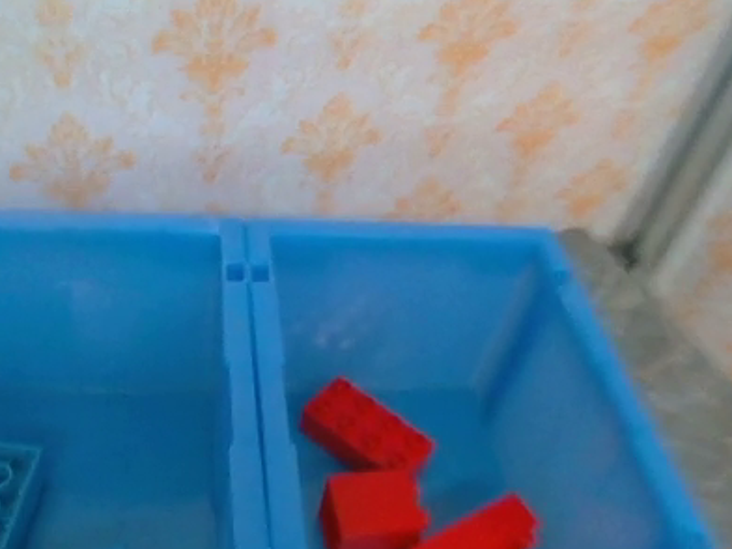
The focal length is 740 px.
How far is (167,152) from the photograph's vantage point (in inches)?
15.22

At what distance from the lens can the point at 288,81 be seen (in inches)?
15.36

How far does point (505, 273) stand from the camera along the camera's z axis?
14.49 inches

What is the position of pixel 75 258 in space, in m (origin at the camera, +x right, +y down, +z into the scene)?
(-0.128, -0.007, 0.320)

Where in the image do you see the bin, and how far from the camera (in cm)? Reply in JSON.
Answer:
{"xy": [249, 454], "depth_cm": 24.3}

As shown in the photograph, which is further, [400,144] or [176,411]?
[400,144]

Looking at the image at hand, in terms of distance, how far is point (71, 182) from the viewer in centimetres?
37.3

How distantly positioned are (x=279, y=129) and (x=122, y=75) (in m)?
0.090

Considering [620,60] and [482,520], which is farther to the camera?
[620,60]

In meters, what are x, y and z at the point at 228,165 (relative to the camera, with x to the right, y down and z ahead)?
(-0.076, -0.060, 0.408)

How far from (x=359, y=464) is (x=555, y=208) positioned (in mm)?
275

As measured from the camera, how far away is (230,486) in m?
0.233

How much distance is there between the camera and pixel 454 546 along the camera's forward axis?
0.317m

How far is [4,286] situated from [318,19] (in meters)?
0.197

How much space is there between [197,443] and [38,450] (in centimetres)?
7.7

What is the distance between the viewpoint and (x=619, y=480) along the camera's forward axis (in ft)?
0.934

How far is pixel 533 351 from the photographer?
14.22 inches

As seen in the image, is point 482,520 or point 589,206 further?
point 589,206
